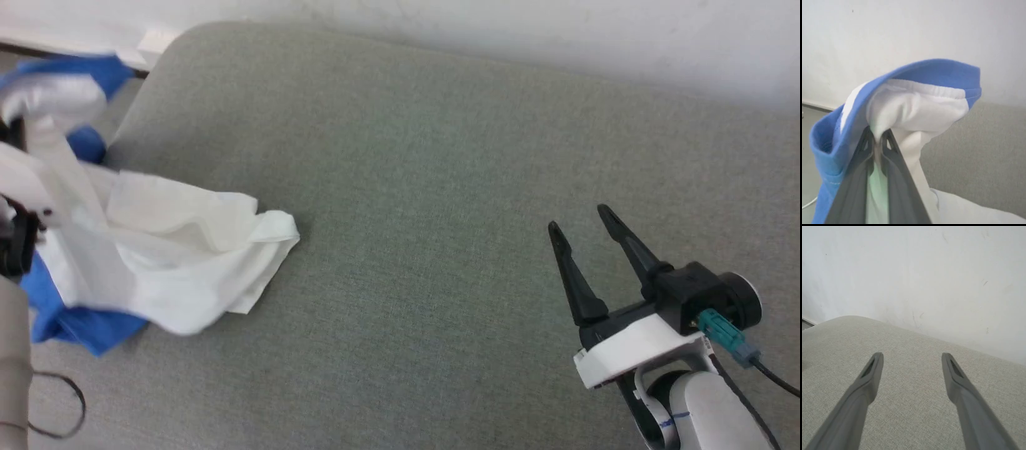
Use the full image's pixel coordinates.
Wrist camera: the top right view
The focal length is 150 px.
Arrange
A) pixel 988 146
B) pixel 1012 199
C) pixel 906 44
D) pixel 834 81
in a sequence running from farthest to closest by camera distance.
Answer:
pixel 834 81 > pixel 906 44 > pixel 988 146 > pixel 1012 199

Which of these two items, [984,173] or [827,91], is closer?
[984,173]

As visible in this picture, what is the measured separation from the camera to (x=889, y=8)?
0.45 meters

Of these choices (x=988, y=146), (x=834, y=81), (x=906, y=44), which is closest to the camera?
(x=988, y=146)

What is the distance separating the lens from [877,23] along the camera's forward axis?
49.7 centimetres

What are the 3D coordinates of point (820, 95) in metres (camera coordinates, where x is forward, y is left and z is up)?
(1.027, 0.682, 0.121)

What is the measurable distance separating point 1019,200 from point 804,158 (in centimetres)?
89.6

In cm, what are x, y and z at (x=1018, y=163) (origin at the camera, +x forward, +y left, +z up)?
(29.5, -17.4, -8.6)

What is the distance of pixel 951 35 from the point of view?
454 millimetres

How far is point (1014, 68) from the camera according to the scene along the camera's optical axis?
0.46 metres

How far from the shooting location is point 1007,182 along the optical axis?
0.27 meters

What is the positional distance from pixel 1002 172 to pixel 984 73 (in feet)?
1.01

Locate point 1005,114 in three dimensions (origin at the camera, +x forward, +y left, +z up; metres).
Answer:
(0.394, -0.206, -0.005)

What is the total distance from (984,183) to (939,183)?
2.76 inches

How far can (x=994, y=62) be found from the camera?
0.47 m

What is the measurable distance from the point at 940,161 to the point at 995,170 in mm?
88

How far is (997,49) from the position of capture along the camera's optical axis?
1.441 feet

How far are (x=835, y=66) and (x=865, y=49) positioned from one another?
0.26 metres

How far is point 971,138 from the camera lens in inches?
13.43

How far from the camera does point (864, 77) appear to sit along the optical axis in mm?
709

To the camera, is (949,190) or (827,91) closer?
(949,190)

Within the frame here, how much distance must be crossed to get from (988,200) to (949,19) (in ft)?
1.36

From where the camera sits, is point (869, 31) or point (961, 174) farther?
point (869, 31)
